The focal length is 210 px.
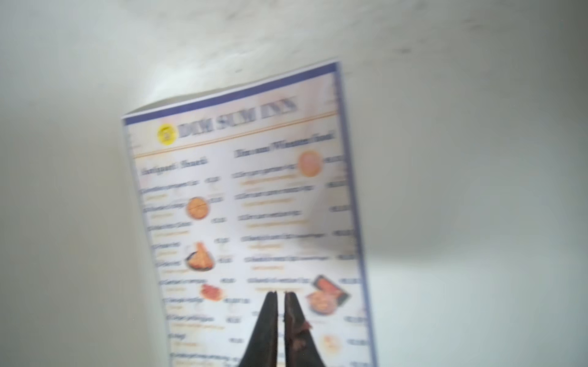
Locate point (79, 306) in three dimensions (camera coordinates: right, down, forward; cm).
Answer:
(-16.8, 9.4, 16.9)

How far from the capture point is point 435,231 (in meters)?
0.094

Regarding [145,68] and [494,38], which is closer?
[494,38]

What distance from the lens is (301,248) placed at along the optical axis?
11.5cm

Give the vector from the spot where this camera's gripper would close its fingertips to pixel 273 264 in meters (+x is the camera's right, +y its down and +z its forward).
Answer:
(-0.007, -0.007, 0.025)

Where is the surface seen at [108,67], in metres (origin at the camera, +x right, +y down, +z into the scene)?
(-0.118, -0.074, 0.139)

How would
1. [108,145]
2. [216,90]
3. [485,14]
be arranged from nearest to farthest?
1. [485,14]
2. [216,90]
3. [108,145]

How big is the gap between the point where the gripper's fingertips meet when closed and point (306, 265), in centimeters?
2.4

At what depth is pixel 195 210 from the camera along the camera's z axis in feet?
0.432

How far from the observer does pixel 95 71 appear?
0.466 ft

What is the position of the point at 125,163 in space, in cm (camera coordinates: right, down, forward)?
(-11.0, -1.3, 14.4)

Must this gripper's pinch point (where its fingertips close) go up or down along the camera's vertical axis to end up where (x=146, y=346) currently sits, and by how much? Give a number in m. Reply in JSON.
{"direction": "down", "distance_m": 0.062}

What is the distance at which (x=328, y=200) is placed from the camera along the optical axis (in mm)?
108

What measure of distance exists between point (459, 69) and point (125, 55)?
0.186 m

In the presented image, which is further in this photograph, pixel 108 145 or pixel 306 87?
pixel 108 145

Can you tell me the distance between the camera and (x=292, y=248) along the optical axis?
4.57 inches

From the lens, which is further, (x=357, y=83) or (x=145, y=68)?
(x=145, y=68)

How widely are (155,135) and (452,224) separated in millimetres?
171

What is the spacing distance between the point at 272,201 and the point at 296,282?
45 millimetres

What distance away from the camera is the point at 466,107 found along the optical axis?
0.087 metres

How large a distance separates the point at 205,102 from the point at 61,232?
0.542 feet

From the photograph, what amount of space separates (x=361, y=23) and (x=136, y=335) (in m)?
0.237

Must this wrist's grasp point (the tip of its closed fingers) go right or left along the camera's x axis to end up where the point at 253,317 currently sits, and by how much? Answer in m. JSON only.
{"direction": "left", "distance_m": 0.019}

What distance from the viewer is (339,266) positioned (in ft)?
0.358

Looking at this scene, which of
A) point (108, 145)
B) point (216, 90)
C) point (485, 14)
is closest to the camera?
point (485, 14)

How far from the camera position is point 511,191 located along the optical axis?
85 mm

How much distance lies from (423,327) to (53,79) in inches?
11.11
